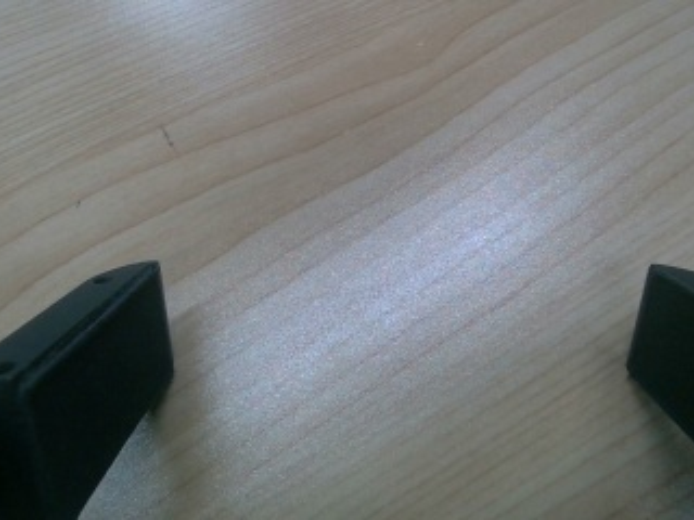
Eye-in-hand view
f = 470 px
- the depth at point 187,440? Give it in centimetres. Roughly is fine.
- I'd say 9 centimetres.
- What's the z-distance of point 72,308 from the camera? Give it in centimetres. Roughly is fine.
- Close to 7 centimetres.
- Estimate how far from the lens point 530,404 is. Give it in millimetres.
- 96 millimetres.
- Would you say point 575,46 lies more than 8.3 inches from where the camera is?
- No
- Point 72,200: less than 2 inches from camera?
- No
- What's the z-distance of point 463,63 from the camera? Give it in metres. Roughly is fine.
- 0.13 metres, roughly.
